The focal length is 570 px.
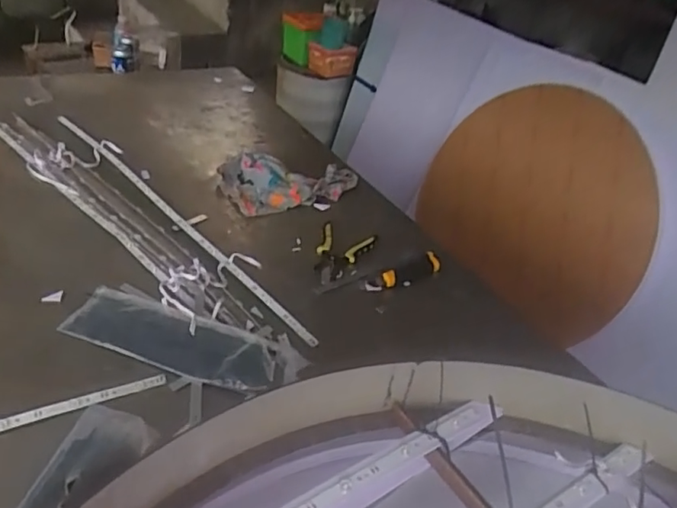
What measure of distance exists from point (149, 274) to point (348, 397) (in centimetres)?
45.9

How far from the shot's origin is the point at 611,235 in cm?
177.9

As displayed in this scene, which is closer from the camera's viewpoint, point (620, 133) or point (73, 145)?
point (73, 145)

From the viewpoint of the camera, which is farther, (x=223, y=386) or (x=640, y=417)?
(x=223, y=386)

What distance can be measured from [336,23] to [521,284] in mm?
1549

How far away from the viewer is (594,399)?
2.125 feet

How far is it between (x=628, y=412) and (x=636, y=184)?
124.9cm

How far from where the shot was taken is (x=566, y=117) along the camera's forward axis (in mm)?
1830

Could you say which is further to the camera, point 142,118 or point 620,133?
point 620,133

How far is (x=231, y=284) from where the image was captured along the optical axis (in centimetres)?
93.3

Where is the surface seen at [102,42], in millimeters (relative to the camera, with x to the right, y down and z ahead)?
(-893, -801, 2162)

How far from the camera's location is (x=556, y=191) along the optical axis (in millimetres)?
1938

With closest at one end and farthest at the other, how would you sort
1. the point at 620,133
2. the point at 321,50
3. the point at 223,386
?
the point at 223,386, the point at 620,133, the point at 321,50

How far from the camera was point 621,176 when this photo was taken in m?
1.73

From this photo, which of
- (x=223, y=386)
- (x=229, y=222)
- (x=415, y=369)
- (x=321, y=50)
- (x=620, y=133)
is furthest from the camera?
(x=321, y=50)

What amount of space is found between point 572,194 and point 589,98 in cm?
31.4

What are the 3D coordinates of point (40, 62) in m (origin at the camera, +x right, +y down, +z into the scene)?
(-1.186, -0.764, 2.275)

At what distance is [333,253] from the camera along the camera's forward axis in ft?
3.38

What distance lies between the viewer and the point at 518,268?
78.89 inches

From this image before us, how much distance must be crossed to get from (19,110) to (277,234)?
78.3 cm

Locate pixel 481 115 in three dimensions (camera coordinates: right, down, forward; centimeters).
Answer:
(52.4, -50.7, 209.4)

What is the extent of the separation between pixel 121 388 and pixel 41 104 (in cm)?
96.2

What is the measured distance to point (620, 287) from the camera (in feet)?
5.69
